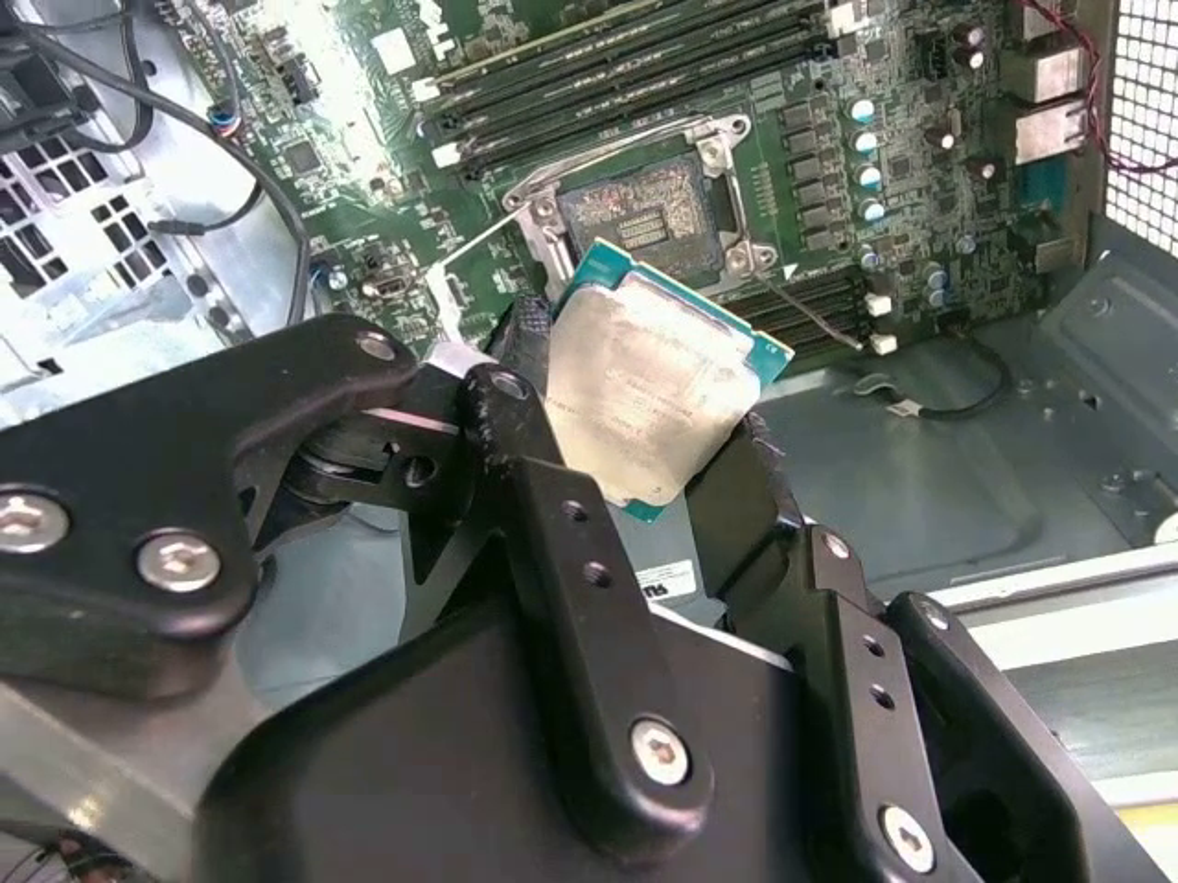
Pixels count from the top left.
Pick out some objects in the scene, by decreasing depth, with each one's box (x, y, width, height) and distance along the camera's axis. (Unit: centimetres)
black cable: [309, 267, 24, 49], 33.0 cm
black cable: [147, 182, 118, 55], 31.3 cm
black cable: [865, 333, 149, 90], 31.3 cm
green motherboard: [164, 0, 918, 359], 28.4 cm
black cable: [66, 0, 89, 155], 27.3 cm
red wire: [1016, 0, 162, 175], 25.1 cm

